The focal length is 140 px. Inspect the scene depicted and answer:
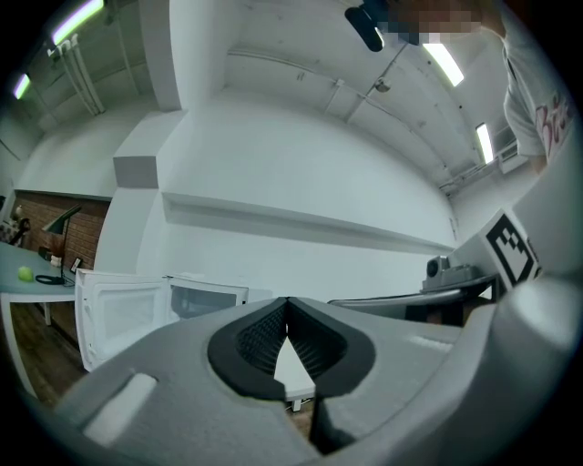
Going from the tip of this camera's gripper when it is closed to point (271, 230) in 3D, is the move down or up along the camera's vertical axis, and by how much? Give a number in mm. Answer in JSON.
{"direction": "up", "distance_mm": 55}

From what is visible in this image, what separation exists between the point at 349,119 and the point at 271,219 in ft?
6.03

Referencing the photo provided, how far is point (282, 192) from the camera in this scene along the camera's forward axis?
913 millimetres

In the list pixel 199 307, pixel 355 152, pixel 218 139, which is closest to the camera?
pixel 199 307

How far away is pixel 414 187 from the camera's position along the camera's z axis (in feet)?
5.63

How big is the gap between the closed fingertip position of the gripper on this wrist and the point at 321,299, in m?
0.98

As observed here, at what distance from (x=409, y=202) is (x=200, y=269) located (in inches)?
93.58

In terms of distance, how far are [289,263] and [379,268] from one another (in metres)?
0.93

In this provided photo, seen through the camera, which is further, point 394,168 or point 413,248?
point 394,168

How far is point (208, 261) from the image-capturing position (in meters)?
0.79

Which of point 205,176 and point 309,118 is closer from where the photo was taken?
point 205,176

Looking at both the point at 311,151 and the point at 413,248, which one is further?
the point at 413,248

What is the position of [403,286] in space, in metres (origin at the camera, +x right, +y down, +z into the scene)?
(1.289, 0.632, 1.244)

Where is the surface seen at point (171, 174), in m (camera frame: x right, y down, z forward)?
(-0.787, -0.379, 0.712)

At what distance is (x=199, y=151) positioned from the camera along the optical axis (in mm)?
819

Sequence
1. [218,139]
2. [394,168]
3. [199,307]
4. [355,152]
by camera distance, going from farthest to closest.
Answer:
[394,168], [355,152], [218,139], [199,307]

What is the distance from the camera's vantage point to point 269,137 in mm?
1041

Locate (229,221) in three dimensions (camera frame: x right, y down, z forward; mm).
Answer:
(-421, -65, 907)

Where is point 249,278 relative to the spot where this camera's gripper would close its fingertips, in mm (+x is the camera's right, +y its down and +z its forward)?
(-271, 252, 734)

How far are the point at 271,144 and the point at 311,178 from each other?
444mm

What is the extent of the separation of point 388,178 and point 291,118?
136.1 centimetres

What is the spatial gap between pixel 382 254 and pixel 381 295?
0.41 metres

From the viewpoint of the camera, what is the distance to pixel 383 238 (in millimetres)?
1319

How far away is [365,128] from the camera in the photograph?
1687 millimetres

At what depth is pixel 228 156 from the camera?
87.3 centimetres

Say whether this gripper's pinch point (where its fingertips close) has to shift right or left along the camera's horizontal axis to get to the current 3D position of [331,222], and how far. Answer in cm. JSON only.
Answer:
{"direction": "right", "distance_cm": 31.9}

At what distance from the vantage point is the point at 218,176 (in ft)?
2.65
